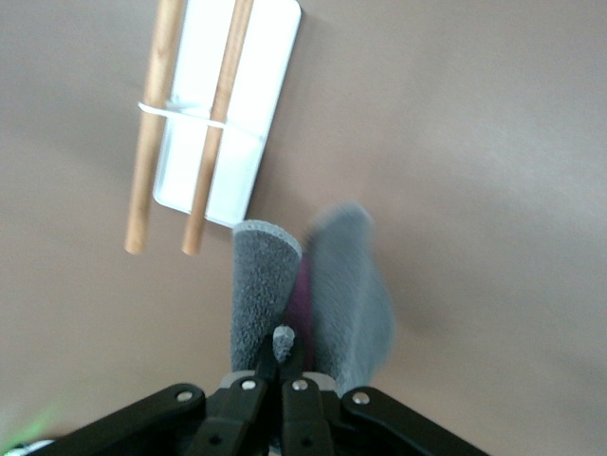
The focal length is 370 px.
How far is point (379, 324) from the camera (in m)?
0.293
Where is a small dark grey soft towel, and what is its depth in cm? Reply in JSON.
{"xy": [266, 252], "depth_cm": 19.8}
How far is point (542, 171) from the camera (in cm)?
38.5
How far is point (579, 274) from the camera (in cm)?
41.8
